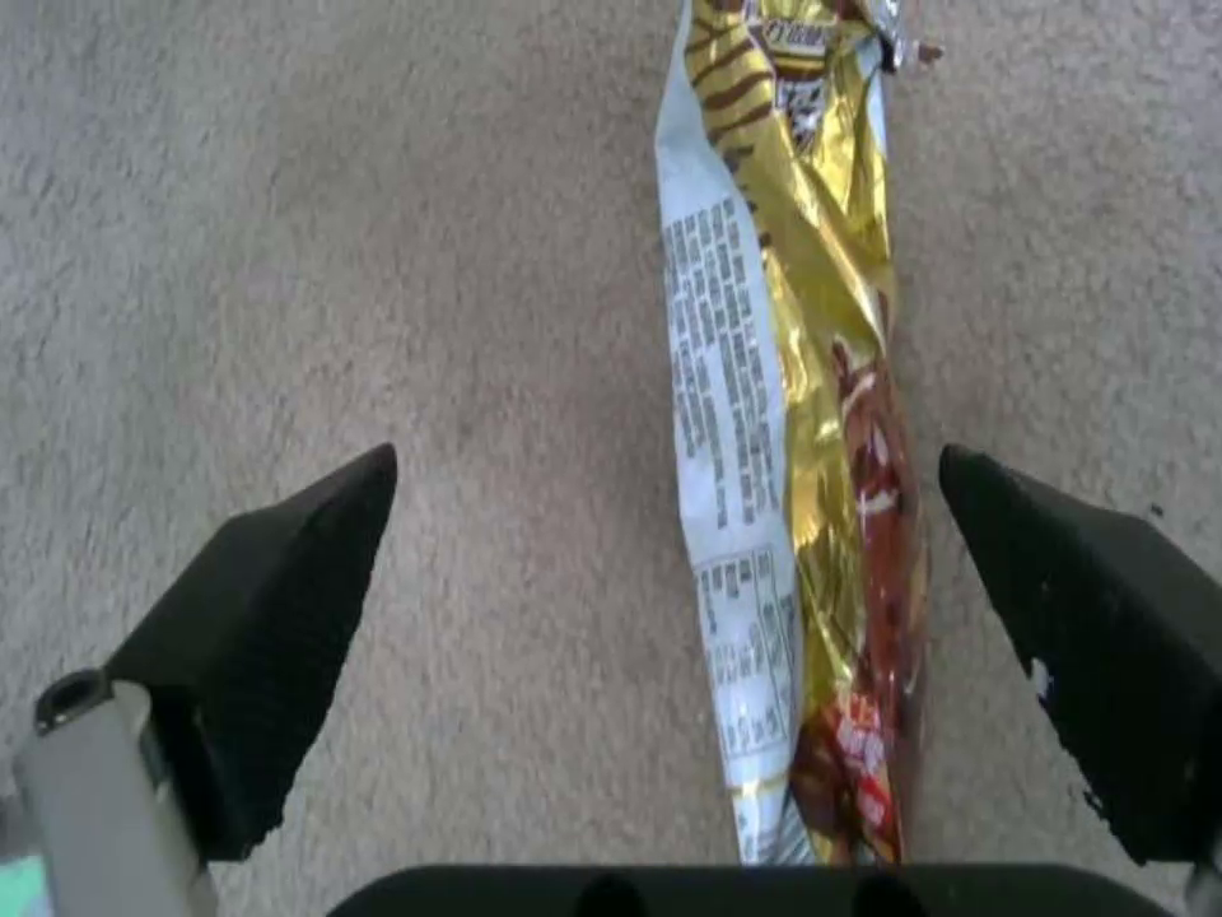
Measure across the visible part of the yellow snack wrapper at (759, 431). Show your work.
True size ≈ 5.1 cm
Edge pixels: (673, 435), (902, 426)
Size in the image = √((902 - 673)² + (435 - 426)²) = 229 px
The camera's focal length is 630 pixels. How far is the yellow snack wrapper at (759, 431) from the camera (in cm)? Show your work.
Depth = focal length · true size / size in the image = 630 · 5.1 / 229 = 14.0 cm
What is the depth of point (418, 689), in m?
0.18
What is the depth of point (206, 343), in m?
0.20
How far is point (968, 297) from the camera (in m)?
0.16
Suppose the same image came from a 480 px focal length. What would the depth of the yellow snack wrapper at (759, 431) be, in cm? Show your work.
Depth = focal length · true size / size in the image = 480 · 5.1 / 229 = 10.7 cm
